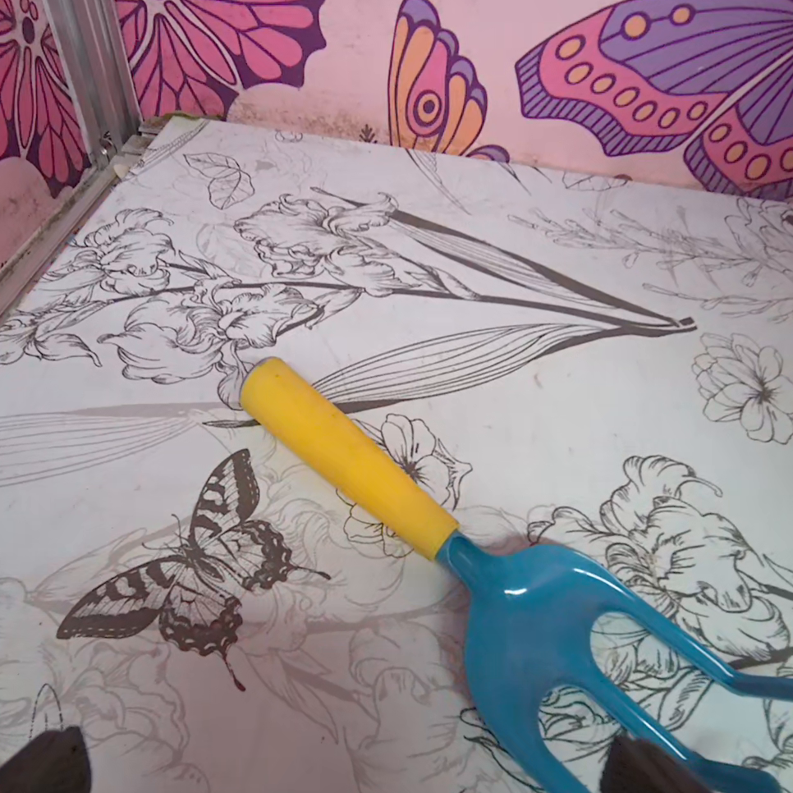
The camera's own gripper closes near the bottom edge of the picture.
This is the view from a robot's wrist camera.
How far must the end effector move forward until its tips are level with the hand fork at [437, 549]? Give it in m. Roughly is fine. 0.10 m in the pointing direction.
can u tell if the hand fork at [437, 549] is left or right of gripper It's right for the hand fork at [437, 549].
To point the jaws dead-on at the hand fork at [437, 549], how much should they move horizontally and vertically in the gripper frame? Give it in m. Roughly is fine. You'd move 0.03 m to the right and 0.03 m down.
